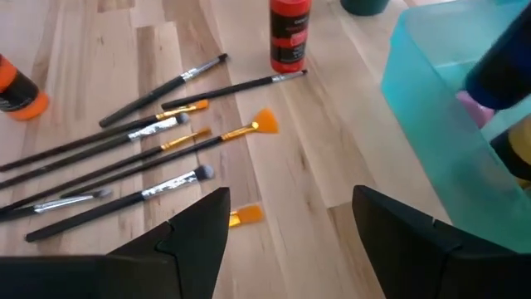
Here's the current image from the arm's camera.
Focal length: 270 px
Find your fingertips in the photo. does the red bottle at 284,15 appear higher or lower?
Higher.
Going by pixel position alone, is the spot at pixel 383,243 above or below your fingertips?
Below.
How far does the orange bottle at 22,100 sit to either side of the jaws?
Left by 22.1 cm.
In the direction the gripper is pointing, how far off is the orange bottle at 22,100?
12.9 cm.
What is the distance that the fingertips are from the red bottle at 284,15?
15.8 cm.
